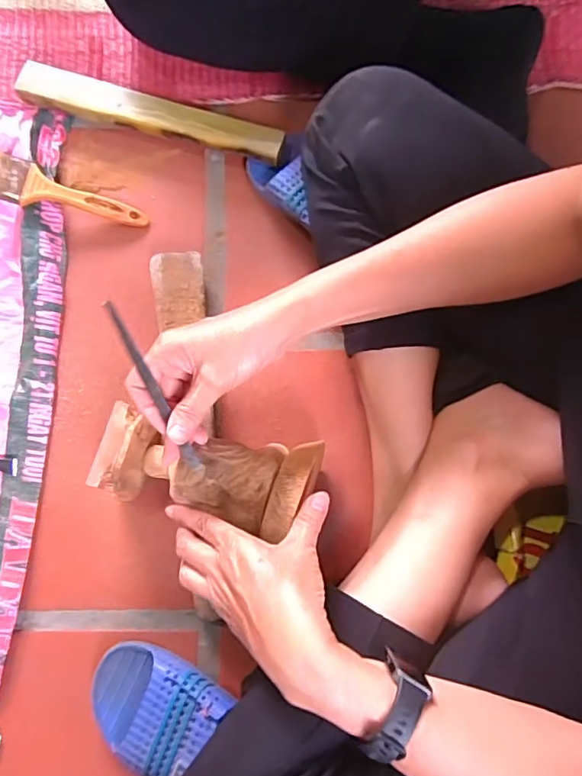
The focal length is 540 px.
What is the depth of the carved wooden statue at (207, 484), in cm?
44.8
